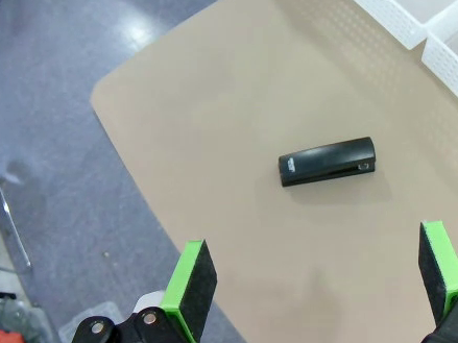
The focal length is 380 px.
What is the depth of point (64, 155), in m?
1.479
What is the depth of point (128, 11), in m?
1.776
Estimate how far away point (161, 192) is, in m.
0.470
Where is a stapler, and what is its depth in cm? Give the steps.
Pixel: (327, 162)
Edge pixels: (278, 170), (375, 153)
Span in the image = sqrt((375 - 278)^2 + (170 - 153)^2) = 98 px
Physical span ≈ 11.4 cm
Distance from the camera = focal length * physical span / span in the image = 380 * 11.4 / 98 = 44.2 cm
